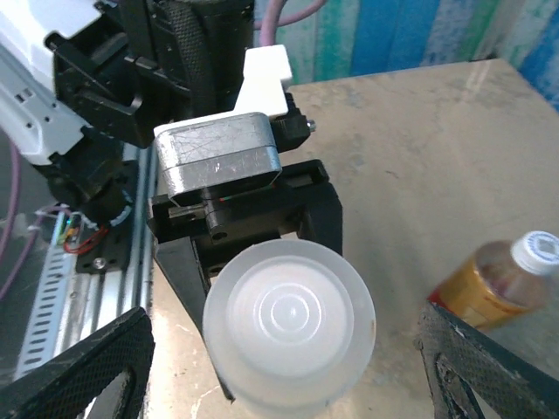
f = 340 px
Question: Flicking between left and right images of a stereo camera here, which would appear to jump more: the pale grey cap at (288, 323) or the tiny white cap at (537, 251)?
Options: the pale grey cap | the tiny white cap
Answer: the pale grey cap

Question: If the image were rotated 180 degrees, which side of the tiny white cap at (537, 251) would the pale grey cap at (288, 323) be on, left or right?
Options: right | left
Answer: right

Question: Which way should the camera pan to bring the tiny white cap at (537, 251) to the centre of the view, left or right?
Options: left | right
Answer: right

Question: A list sorted from nearest to farthest from the camera puts the tiny white cap at (537, 251) before the pale grey cap at (288, 323). Is that order wrong or correct?
Options: correct | wrong
Answer: wrong

